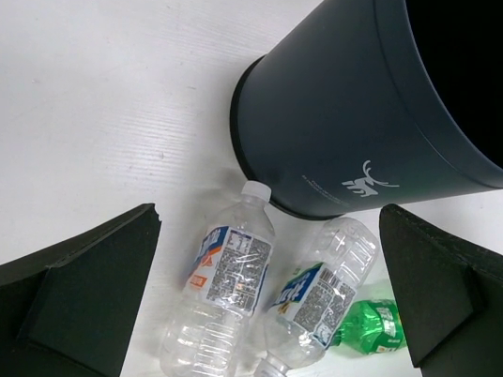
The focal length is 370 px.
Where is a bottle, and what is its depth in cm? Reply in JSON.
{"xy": [207, 329], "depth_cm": 32.4}
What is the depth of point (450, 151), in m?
0.231
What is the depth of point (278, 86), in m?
0.345
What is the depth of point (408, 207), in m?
0.553
